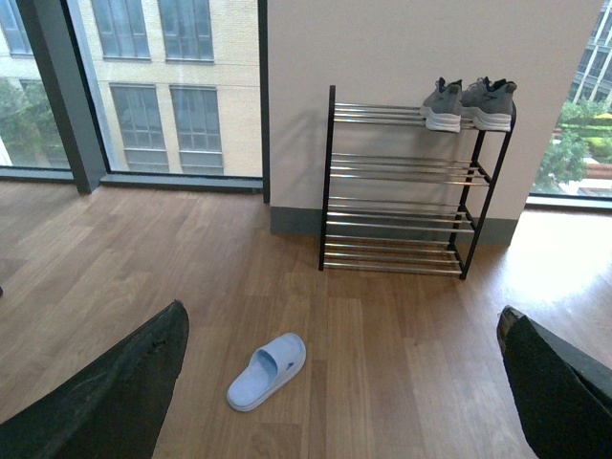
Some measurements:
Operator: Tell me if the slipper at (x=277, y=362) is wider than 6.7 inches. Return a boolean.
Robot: false
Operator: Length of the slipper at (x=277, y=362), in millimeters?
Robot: ~204 millimeters
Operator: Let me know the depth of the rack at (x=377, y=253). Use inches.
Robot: ~51 inches
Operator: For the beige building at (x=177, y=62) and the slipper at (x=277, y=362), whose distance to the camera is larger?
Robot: the beige building
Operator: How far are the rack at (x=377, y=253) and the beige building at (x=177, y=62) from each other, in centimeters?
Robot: ~120 centimeters
